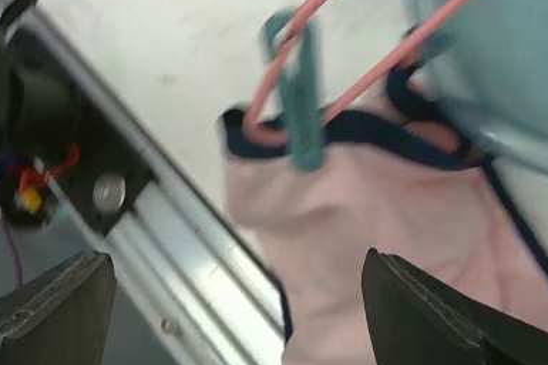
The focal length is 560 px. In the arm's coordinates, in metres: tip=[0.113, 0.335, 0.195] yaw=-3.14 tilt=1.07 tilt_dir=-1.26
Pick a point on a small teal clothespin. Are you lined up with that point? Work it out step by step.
Small teal clothespin: pixel (299, 96)
Spot straight below the gripper: (397, 255)
Error right in the image ~ 0.002 m
Error up in the image ~ 0.055 m
Image right, in the arm's axes = (cos(yaw), sin(yaw)) = (cos(-3.14), sin(-3.14)) = (-1.000, -0.002)
Image up, in the arm's axes = (-sin(yaw), cos(yaw)) = (0.002, -1.000)
Move = error right * image right + error up * image up = 0.002 * (-1.000, -0.002) + 0.055 * (0.002, -1.000) = (-0.002, -0.055) m
New position = tip + move = (0.113, 0.335) + (-0.002, -0.055) = (0.111, 0.280) m
Length of the move = sqrt((-0.002)**2 + (-0.055)**2) = 0.055 m
Lined up (within 0.02 m)? 0.055 >= 0.02, so no
